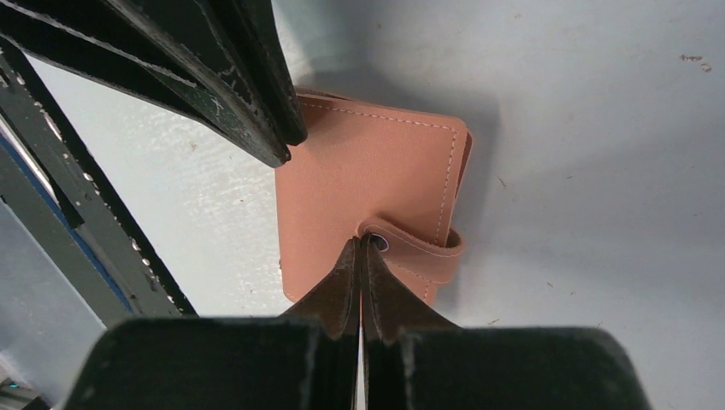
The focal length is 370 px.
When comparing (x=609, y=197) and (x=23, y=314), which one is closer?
(x=609, y=197)

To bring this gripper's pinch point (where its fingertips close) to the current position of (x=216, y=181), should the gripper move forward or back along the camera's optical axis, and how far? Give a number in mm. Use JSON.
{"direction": "forward", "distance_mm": 43}

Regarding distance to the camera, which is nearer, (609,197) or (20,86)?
(609,197)

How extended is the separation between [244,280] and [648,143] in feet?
0.684

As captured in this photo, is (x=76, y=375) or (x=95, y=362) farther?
(x=76, y=375)

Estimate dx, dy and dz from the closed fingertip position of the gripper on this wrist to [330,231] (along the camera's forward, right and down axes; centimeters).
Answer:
(0.9, -1.3, -0.6)

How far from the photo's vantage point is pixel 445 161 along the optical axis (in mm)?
123

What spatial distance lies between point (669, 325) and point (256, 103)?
16.6 cm

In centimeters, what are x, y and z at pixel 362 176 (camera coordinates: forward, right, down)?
(13.9, -0.1, -1.1)

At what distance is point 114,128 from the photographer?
20.4 cm

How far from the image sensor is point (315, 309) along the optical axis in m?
0.080

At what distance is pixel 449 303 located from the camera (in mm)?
173

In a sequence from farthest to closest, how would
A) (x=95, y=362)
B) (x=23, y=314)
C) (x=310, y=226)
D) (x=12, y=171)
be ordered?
(x=23, y=314), (x=12, y=171), (x=310, y=226), (x=95, y=362)

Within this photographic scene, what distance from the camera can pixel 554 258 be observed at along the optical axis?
0.142m

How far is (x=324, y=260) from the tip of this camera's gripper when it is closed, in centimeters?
2.6

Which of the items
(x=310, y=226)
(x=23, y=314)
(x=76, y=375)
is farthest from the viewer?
(x=76, y=375)

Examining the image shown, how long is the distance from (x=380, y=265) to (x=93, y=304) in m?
0.325

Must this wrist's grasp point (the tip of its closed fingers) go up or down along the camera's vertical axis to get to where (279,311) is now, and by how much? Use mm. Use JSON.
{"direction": "down", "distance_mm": 49}

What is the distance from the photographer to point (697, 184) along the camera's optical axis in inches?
4.42

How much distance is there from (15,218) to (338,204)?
1.008 ft

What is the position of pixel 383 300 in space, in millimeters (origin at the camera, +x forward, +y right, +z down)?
(86, 4, 22)

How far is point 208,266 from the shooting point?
9.20 inches

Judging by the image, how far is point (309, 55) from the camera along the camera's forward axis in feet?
0.458

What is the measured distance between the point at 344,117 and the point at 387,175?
0.085ft

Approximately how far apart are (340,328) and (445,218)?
0.247ft

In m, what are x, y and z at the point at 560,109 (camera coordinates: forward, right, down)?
(0.117, 0.062, -0.030)

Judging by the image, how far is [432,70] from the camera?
0.412ft
